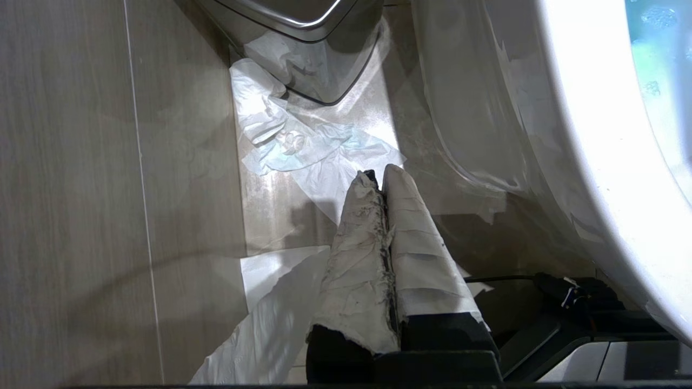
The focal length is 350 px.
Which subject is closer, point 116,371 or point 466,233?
point 116,371

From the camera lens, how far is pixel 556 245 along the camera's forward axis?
2.078 feet

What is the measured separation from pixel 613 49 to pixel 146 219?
1.320ft

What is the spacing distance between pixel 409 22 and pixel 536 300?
1.649 feet

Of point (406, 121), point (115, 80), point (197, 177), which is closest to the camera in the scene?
point (115, 80)

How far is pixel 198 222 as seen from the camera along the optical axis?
475 mm

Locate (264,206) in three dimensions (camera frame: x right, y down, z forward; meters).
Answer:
(-0.150, 0.013, 0.644)

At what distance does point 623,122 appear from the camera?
0.194 meters

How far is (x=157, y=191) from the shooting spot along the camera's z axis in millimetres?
384

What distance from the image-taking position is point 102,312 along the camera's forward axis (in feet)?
0.957

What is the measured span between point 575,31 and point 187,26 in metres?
0.465

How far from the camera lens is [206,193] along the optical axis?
50.3cm

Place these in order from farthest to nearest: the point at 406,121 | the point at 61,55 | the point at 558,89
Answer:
the point at 406,121, the point at 61,55, the point at 558,89

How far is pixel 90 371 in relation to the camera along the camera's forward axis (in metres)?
0.274

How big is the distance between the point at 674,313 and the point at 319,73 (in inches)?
18.87

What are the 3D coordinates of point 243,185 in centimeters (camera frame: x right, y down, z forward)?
(-18.6, -2.4, 64.2)

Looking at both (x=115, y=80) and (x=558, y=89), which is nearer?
(x=558, y=89)

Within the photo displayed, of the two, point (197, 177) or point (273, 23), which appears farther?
point (197, 177)

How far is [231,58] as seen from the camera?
0.623 meters

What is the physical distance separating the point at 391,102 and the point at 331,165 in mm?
155

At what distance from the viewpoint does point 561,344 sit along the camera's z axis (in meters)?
0.390

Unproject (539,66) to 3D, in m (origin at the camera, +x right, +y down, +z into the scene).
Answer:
(0.112, -0.077, 0.204)

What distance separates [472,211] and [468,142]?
0.123 metres
